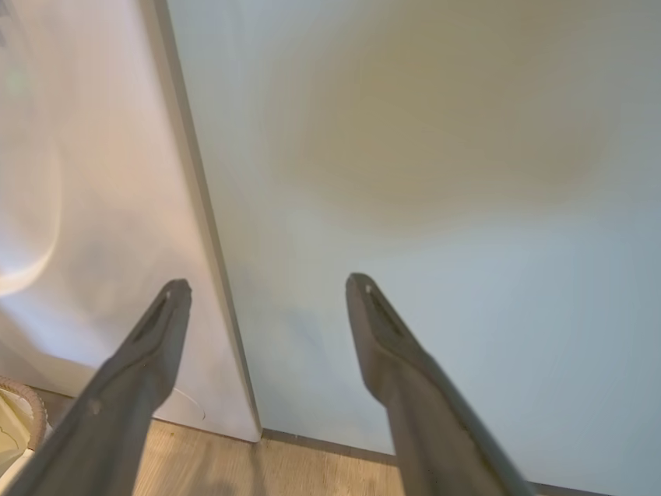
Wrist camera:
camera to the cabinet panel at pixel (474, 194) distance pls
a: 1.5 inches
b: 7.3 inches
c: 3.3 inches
b
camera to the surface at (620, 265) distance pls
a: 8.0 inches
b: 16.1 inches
a
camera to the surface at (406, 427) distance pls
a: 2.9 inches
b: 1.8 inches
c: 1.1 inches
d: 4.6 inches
a
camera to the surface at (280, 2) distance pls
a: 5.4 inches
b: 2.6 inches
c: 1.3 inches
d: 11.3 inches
a
